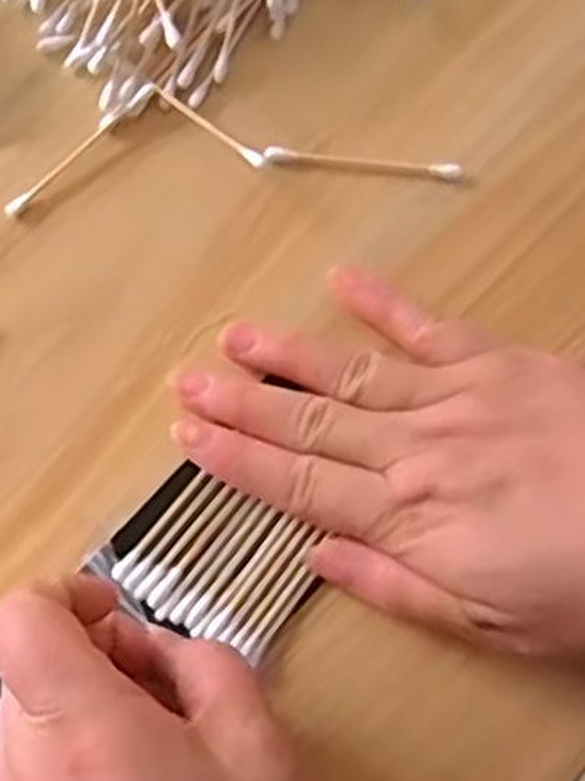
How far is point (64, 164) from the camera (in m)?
0.362
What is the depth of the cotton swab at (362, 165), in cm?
36.7
